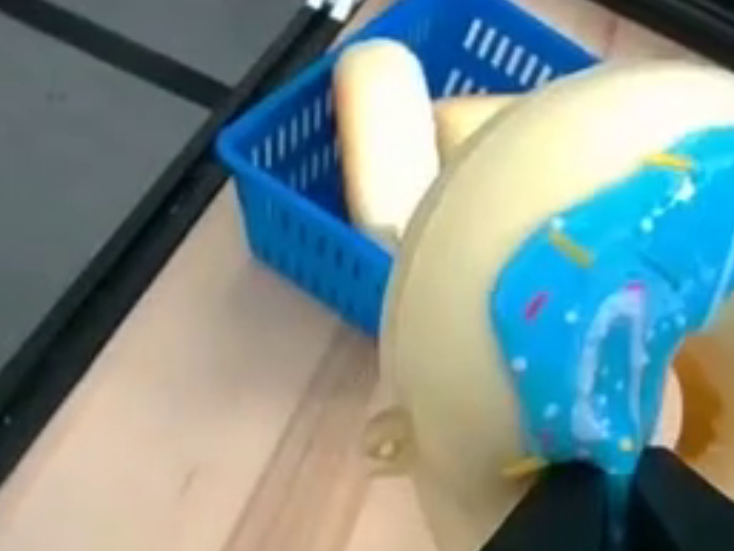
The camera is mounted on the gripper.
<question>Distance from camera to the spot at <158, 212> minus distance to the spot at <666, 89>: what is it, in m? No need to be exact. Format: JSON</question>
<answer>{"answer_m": 0.25}</answer>
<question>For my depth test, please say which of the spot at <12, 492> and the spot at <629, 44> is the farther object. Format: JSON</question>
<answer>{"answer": "spot at <629, 44>"}</answer>
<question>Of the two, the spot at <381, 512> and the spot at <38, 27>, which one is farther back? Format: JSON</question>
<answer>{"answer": "spot at <38, 27>"}</answer>
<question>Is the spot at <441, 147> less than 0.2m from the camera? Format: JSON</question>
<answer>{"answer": false}</answer>
